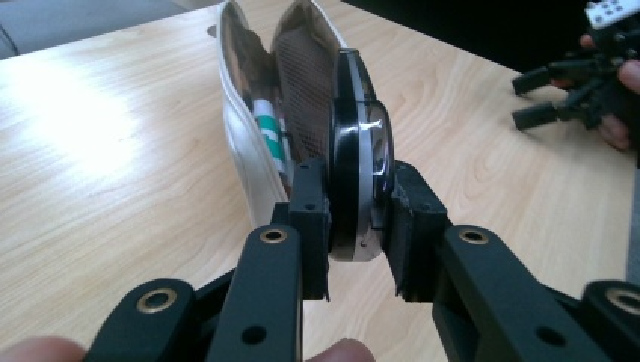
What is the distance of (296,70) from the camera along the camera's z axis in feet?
0.89

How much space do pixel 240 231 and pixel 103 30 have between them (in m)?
1.95

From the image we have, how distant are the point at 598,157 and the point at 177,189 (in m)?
0.43

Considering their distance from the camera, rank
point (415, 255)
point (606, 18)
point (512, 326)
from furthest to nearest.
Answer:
point (606, 18)
point (415, 255)
point (512, 326)

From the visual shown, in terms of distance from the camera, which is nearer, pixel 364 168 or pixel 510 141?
pixel 364 168

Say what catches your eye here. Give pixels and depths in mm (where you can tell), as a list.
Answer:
- open white pouch (249, 144): 168 mm
- green-banded tube (270, 134)
- black compact (361, 177): 87 mm

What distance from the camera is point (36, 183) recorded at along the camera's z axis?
9.80 inches

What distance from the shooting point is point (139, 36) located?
421mm

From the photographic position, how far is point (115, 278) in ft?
0.68

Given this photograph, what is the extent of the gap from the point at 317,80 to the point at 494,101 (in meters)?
0.28

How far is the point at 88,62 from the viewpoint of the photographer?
0.37 meters

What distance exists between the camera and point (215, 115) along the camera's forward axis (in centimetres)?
33.0

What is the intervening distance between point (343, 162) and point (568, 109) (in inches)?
13.99

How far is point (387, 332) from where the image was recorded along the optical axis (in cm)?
20.5

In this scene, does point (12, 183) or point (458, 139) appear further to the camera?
point (458, 139)

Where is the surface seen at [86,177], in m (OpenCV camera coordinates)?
(-0.185, -0.003, 0.258)

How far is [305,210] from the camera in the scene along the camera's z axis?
0.08 meters

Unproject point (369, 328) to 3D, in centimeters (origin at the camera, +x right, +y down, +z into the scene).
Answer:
(3.1, 9.2, 20.6)
